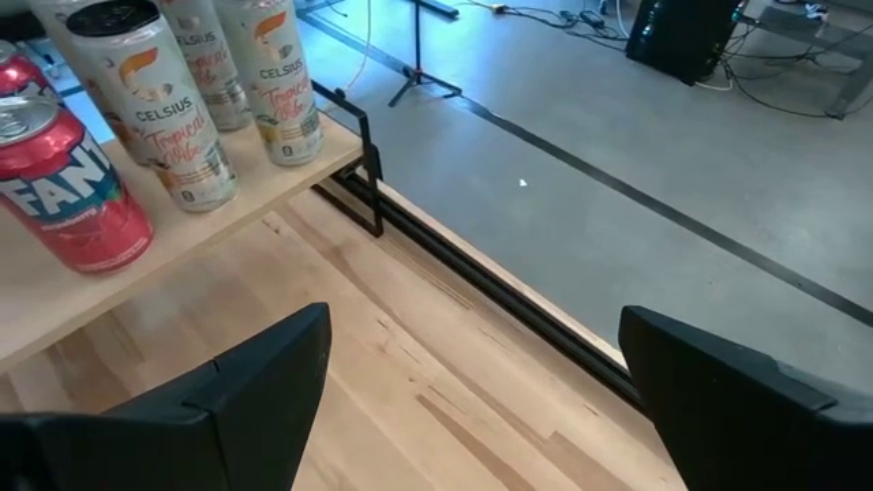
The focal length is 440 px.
Q: how much further forward from the gripper tips to the white can at (259, 21)
(in cm)
A: 27.0 centimeters
Q: What's the planar correction from the current tool axis to the silver can at (201, 21) in cm?
A: Left by 22.0 centimeters; up by 10.4 centimeters
Q: Is the white can at (259, 21) positioned to the left or right of the gripper in this frame?
A: Left
Q: How far is the red can at (64, 195) from the end effector fingertips in cm?
A: 30.7 centimeters
